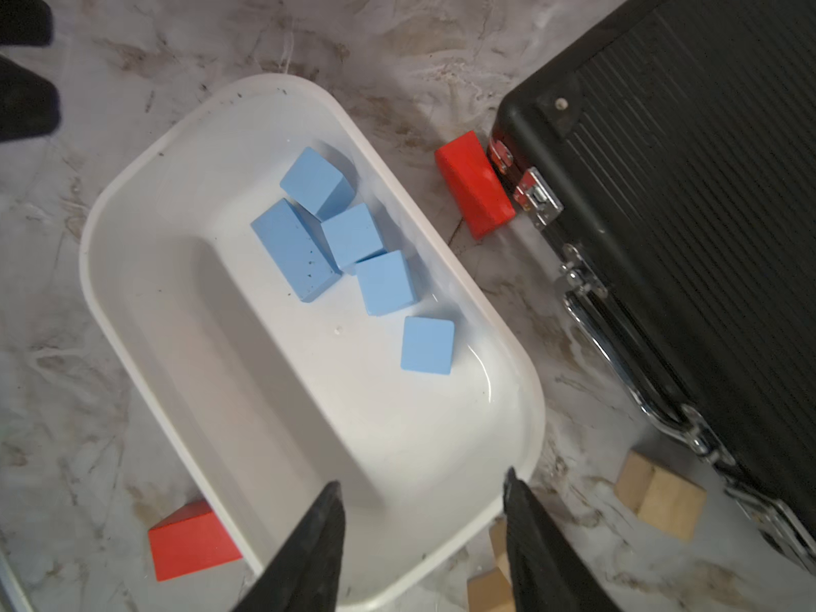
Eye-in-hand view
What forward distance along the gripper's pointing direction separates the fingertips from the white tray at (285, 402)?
Around 11 centimetres
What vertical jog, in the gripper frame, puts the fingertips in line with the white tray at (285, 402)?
Down 7 centimetres
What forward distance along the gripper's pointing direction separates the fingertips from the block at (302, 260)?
Around 15 centimetres
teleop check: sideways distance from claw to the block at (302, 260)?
Left 8 centimetres
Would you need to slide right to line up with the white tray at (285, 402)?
No
